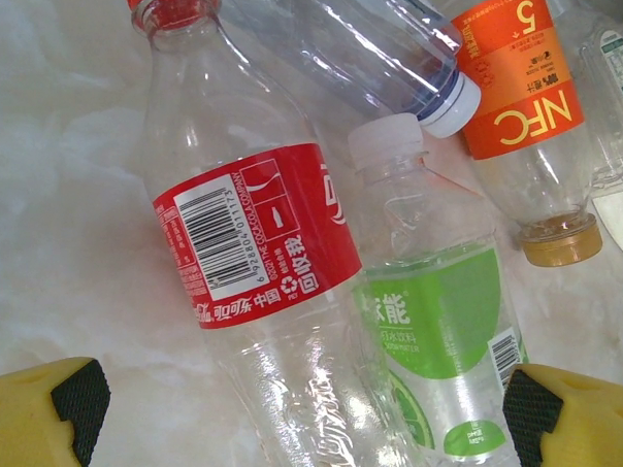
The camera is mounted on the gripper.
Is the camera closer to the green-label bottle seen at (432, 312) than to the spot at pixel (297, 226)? no
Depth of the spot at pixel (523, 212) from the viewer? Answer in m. The depth is 0.242 m.
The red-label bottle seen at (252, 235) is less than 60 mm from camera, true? no
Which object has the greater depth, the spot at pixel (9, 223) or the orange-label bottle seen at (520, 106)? Farther: the orange-label bottle seen at (520, 106)
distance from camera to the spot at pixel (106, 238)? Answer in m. It's about 0.151 m away.
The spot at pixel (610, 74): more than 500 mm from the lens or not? no
